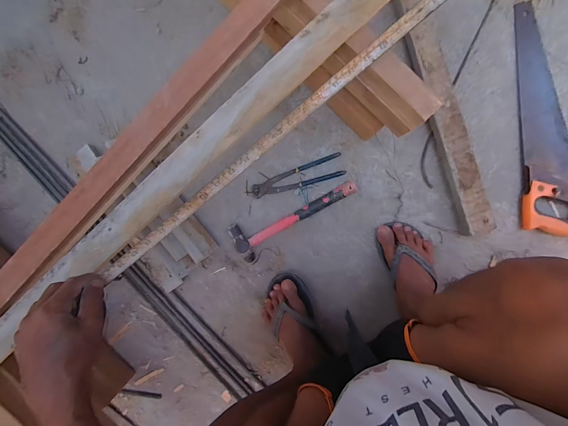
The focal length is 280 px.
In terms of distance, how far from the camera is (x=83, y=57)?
685mm

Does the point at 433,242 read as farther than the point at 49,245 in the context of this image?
Yes

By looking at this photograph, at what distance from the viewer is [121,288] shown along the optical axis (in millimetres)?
669

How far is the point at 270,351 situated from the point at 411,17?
69.9 cm

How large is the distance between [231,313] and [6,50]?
2.744 feet

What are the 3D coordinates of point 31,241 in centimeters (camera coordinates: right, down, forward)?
(-39.6, 4.4, 44.0)

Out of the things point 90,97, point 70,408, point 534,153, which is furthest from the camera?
point 90,97

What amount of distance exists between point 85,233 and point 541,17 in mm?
985

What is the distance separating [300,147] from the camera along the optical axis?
2.173 feet

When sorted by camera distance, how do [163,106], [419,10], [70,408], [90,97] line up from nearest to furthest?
[70,408], [419,10], [163,106], [90,97]

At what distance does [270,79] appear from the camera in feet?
1.327

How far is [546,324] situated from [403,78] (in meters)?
0.348

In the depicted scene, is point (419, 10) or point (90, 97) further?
point (90, 97)

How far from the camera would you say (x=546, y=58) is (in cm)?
60.3

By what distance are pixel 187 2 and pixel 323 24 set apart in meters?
0.443

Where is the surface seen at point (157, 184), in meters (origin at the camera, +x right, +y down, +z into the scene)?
(-0.188, -0.042, 0.415)

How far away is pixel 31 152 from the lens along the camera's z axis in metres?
0.690

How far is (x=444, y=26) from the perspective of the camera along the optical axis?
62.0cm

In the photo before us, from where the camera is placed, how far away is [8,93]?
68.5cm

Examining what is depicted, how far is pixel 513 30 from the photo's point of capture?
60.6 cm

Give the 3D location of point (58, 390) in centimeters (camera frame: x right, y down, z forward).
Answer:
(-24.5, 19.3, 30.6)

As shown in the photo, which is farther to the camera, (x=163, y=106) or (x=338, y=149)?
(x=338, y=149)

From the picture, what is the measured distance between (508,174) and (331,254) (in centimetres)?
43.2
